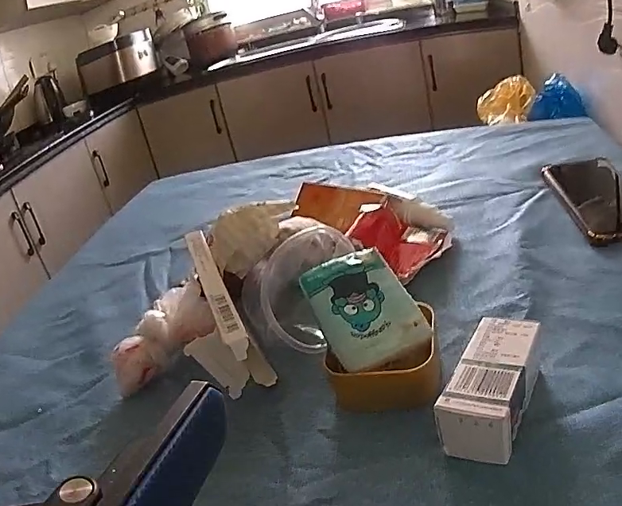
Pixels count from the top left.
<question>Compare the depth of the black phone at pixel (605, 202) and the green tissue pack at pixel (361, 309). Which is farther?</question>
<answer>The black phone.</answer>
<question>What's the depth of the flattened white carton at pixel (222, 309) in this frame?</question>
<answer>11.7 inches.</answer>
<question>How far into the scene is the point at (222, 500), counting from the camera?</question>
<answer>9.4 inches.</answer>
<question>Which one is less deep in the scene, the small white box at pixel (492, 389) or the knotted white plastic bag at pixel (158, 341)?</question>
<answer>The small white box.</answer>
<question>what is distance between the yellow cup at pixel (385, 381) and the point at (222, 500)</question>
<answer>4.4 inches.</answer>
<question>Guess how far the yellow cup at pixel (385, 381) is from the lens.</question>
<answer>10.0 inches.</answer>
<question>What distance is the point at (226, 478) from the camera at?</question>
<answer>9.9 inches.</answer>
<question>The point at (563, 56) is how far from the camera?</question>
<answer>38.4 inches.</answer>
